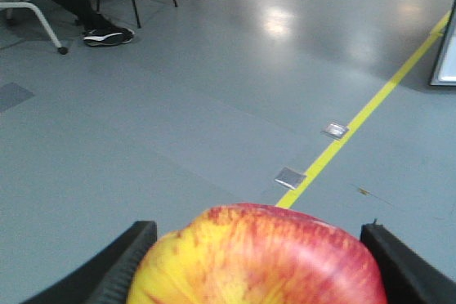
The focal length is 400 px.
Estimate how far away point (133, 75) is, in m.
2.475
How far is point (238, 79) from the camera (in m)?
2.445
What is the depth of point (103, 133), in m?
2.066
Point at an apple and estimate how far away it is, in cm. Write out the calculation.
Location: (258, 282)
Edge pixels: (132, 282), (381, 282)
Size in pixels = 381 - 132 = 249 px
True size ≈ 5.9 cm
Depth = focal length × true size / size in pixels = 400 × 5.9 / 249 = 9.5 cm
